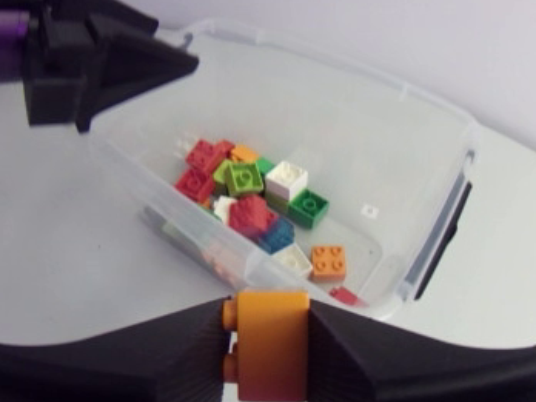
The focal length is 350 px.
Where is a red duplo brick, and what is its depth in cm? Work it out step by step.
Location: (250, 216)
Endpoints: (239, 201), (263, 233)
Apparent size = sqrt((263 - 239)**2 + (233 - 201)**2) = 40 px
True size ~ 3.9 cm
Distance = focal length * true size / apparent size = 350 * 3.9 / 40 = 34.1 cm
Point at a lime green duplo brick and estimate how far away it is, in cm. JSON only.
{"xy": [244, 179], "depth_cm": 35.7}
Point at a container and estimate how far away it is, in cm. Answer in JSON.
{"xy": [278, 97], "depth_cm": 32.5}
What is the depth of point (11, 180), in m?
0.43
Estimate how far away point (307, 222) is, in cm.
35.9
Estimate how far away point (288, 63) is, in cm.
29.4
